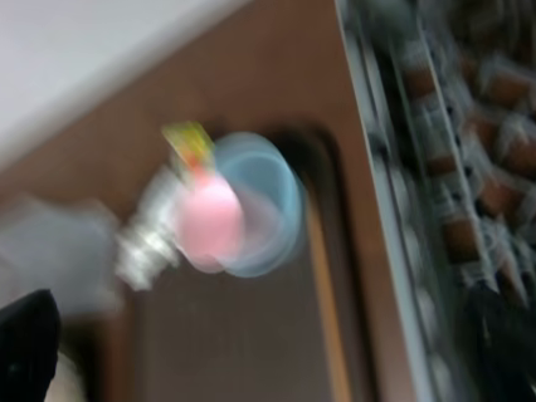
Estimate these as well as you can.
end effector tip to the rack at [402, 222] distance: 195 mm
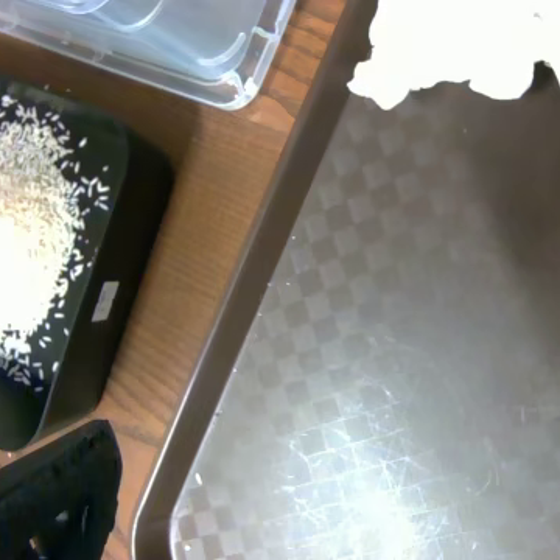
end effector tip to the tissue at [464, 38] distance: 181 mm
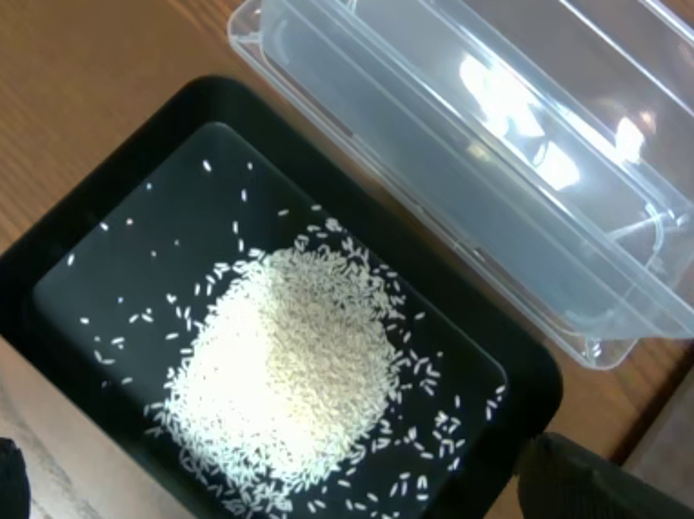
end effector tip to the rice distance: 246 mm
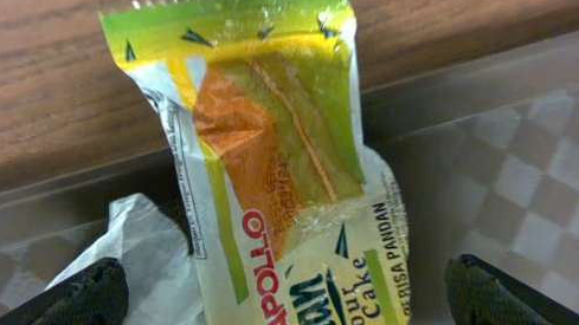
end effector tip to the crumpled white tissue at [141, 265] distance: 34 mm
